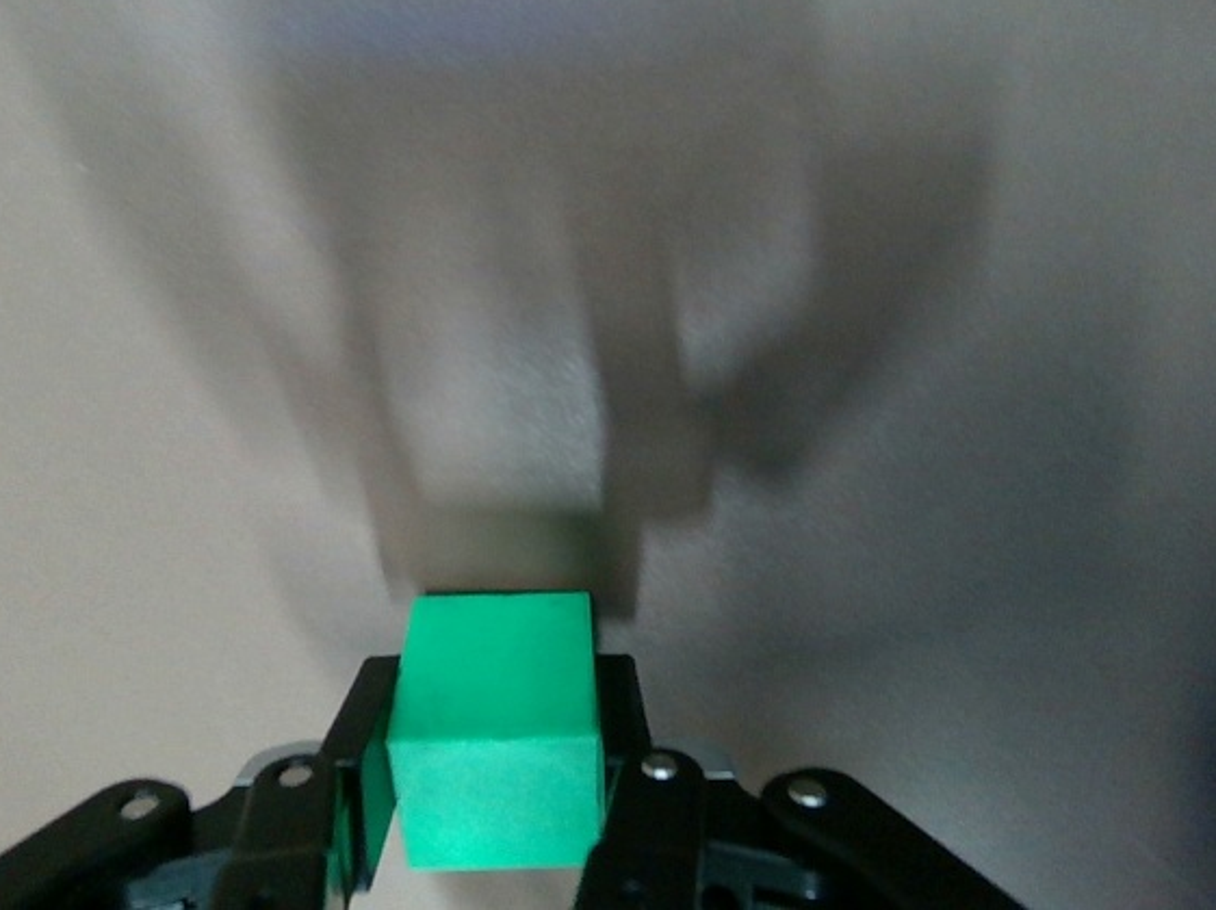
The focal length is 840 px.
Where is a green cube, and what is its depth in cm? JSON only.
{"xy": [493, 724], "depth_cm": 13.8}
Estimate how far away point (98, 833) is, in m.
0.102
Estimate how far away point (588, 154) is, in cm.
13.0
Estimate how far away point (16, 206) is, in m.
0.140
